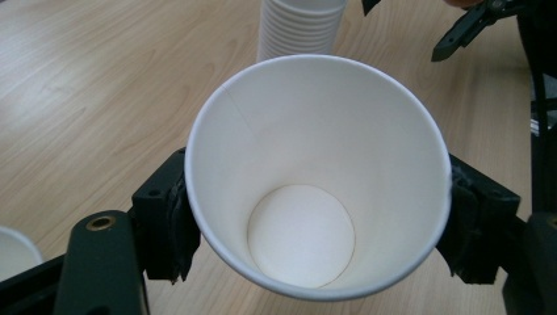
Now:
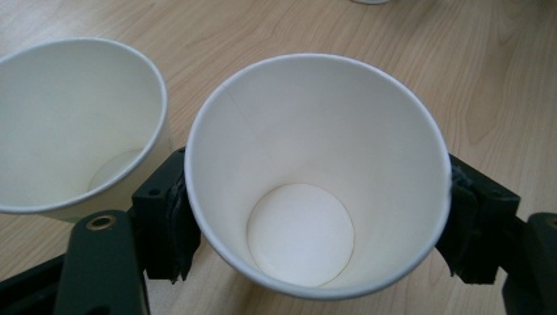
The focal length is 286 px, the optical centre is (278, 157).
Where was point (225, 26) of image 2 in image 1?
[153, 130]
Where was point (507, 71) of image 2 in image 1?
hidden
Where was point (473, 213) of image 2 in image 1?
on the gripper
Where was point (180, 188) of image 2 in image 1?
on the gripper
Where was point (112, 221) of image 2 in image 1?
on the gripper
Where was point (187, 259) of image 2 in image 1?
on the gripper
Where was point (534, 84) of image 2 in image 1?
hidden
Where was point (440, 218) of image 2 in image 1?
on the gripper
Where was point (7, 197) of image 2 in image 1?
out of view
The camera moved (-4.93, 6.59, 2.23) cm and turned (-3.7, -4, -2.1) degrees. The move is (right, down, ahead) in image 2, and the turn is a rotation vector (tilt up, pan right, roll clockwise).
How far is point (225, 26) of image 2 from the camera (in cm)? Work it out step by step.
Match in image 1: (153, 130)
Lens distortion: small
Corrected for the turn = (153, 130) rotated by (3.7, 4, 2.1) degrees = (177, 108)
Disparity in y = 108 − 26 = 82 px
Pixels from centre = 108 − 157 = -49 px
Depth = (focal length × move down − pixels from centre × move ahead) / disparity = (286 × 6.59 − (-49) × 2.23) / 82 = (1884.74 − (-109.27)) / 82 = 1994.01 / 82 = 24.3 cm
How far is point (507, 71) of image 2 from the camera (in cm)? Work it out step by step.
Match in image 1: hidden, so can't triangulate
Estimated depth ≈ 24.5 cm
